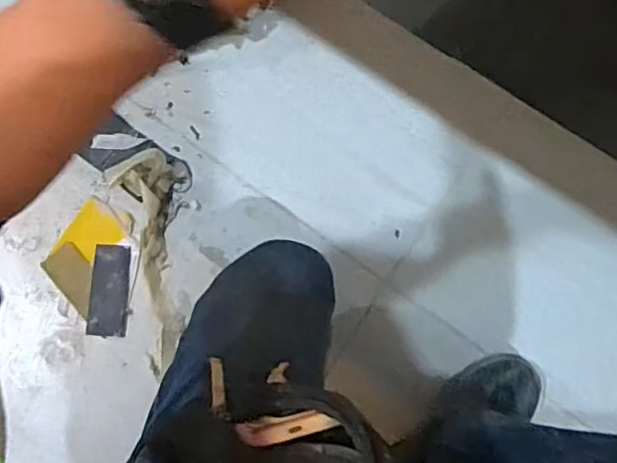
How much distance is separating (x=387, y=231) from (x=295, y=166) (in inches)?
7.15

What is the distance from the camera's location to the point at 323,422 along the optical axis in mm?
439

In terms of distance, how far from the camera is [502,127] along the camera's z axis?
1.013 m

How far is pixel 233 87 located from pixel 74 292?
0.424m

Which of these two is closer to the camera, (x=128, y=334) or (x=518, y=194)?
(x=128, y=334)

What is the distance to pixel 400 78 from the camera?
1.019 meters

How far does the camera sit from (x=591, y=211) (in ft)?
3.419

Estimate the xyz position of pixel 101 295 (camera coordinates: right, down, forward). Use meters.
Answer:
(-0.324, 0.099, 0.915)

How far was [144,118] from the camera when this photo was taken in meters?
0.973

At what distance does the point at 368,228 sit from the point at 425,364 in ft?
0.738

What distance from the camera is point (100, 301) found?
0.914 metres

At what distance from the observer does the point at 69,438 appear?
865mm

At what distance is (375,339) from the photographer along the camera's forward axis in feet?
3.250

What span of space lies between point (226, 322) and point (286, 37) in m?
0.565

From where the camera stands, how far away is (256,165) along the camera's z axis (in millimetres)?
983

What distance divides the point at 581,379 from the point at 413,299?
0.280 metres

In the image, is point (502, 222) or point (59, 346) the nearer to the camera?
point (59, 346)

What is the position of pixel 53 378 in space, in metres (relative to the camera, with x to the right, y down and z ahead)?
(-0.389, 0.222, 0.892)

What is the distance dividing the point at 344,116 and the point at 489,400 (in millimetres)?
469

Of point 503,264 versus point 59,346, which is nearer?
point 59,346

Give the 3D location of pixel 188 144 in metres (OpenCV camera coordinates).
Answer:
(-0.205, -0.147, 0.985)
